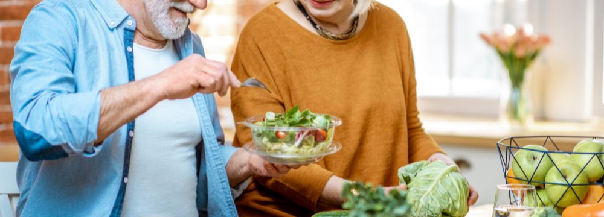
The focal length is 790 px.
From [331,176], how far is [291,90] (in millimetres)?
261

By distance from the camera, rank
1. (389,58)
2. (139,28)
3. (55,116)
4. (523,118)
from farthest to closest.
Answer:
1. (523,118)
2. (389,58)
3. (139,28)
4. (55,116)

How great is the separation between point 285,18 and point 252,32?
0.33ft

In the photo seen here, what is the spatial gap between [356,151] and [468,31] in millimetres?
1553

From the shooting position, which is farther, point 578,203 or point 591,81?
point 591,81

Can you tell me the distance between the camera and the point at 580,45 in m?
3.25

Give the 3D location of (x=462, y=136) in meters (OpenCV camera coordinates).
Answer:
(0.65, 0.11, 3.17)

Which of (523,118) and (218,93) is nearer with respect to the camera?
(218,93)

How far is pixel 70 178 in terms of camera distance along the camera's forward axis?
1749mm

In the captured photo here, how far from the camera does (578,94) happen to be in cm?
329

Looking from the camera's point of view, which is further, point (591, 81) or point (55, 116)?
point (591, 81)

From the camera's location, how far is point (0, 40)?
3.01m

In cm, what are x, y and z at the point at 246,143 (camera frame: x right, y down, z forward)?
(-14, 9, 194)

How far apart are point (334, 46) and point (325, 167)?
339 mm

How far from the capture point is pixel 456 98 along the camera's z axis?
11.8ft

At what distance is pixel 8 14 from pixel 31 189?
1457mm

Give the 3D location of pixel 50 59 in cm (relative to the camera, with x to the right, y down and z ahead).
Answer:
(-51, -10, 161)

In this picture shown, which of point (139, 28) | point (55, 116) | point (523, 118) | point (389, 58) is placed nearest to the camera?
point (55, 116)

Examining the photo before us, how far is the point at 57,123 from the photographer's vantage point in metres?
1.52

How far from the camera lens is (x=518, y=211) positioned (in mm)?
1428

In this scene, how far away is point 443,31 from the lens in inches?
141

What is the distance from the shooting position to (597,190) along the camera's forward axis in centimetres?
160

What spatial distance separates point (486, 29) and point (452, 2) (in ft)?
0.65
